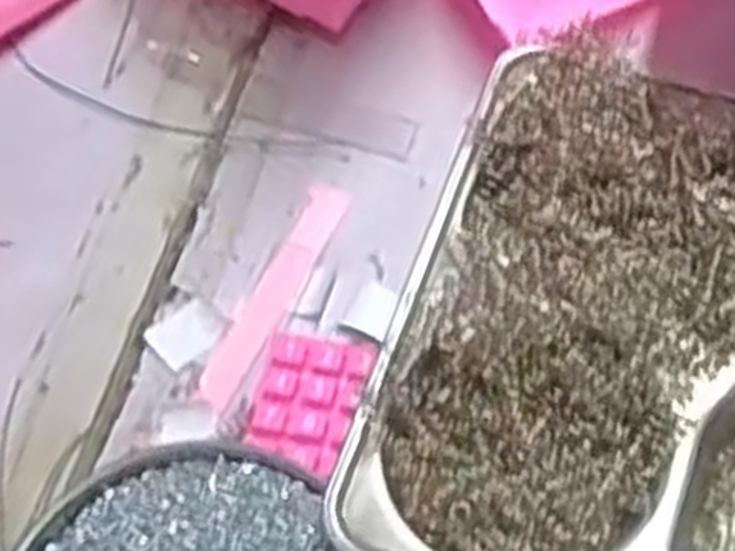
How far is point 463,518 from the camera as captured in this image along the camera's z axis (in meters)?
0.38

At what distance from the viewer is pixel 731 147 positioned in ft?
1.35

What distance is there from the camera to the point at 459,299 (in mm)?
400

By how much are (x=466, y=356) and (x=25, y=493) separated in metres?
0.17

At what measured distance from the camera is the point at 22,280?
0.48 metres

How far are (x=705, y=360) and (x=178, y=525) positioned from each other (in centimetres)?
19.6

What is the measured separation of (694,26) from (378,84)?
0.14 metres

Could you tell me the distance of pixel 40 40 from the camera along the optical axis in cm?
53.1

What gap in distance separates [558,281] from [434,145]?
0.12m

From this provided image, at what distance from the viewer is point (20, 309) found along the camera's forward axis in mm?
474

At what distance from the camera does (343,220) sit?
0.48 metres

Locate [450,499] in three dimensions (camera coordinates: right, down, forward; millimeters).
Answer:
(29, 76, 383)

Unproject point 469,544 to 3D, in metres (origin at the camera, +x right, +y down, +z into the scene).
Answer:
(0.035, 0.091, 0.382)

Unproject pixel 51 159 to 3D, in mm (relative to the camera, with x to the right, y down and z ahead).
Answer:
(-124, -45, 501)

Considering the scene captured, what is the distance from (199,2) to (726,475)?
29.9 cm

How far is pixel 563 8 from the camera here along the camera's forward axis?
0.48m

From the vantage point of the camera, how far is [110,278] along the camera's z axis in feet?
1.56

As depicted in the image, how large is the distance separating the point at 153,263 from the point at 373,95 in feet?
0.38
